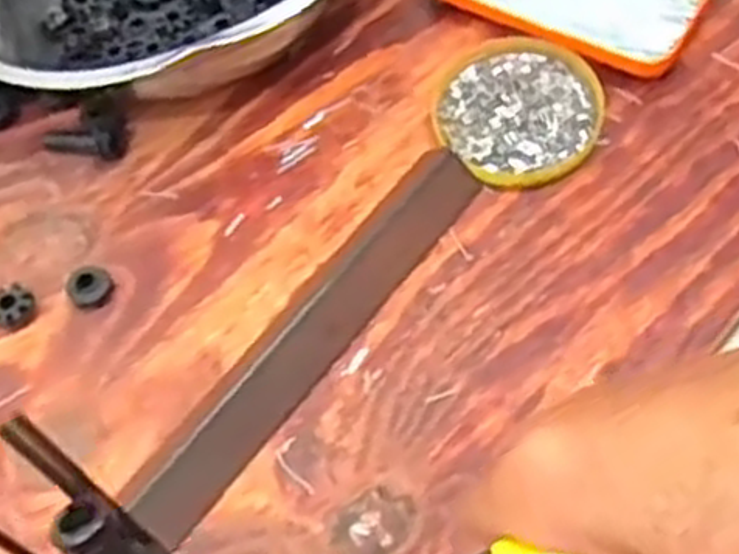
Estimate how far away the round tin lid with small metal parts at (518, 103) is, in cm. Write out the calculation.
Edge pixels: (430, 110), (605, 110)
Physical span ≈ 8.7 cm
Span in pixels = 605 - 430 = 175 px
Focal length ≈ 1060 px
Distance = focal length · physical span / span in pixels = 1060 · 8.7 / 175 = 52.7 cm
